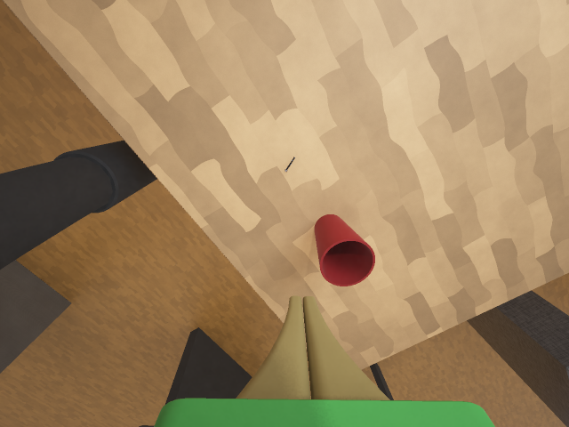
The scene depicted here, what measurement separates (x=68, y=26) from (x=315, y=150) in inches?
13.27

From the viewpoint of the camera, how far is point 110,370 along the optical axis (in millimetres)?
1739

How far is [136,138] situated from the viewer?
0.35 m

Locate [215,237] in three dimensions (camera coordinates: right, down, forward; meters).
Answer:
(-0.114, 0.039, 0.414)

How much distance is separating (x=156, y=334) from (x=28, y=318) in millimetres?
652

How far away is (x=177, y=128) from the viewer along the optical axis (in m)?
0.35

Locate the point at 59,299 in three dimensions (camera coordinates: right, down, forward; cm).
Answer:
(-131.3, 50.0, 145.5)

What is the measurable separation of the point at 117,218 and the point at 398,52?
1.45 metres

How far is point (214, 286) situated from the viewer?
152.6 centimetres

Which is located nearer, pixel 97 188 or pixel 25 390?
pixel 97 188

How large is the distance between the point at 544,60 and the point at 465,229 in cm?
26.1

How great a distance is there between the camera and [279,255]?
1.427ft

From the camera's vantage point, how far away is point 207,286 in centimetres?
152.3

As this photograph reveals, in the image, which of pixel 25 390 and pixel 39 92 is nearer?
pixel 39 92

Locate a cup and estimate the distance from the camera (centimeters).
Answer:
[344,255], 38.4 centimeters

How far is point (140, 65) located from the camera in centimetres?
31.6

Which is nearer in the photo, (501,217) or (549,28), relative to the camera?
(549,28)

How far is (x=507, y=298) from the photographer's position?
50.6 cm
